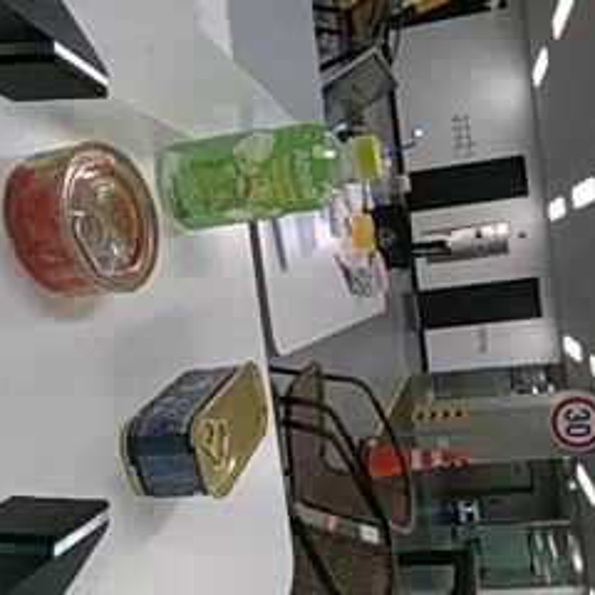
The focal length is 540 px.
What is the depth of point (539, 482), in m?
7.233
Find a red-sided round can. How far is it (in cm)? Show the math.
Pixel: (78, 204)
Edges: (64, 151), (97, 291)
Size in pixels = √((97 - 64)² + (291 - 151)²) = 144 px
True size ≈ 6.6 cm
Distance = focal length × true size / size in pixels = 540 × 6.6 / 144 = 24.8 cm
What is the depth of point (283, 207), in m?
0.375
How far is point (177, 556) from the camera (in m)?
0.338
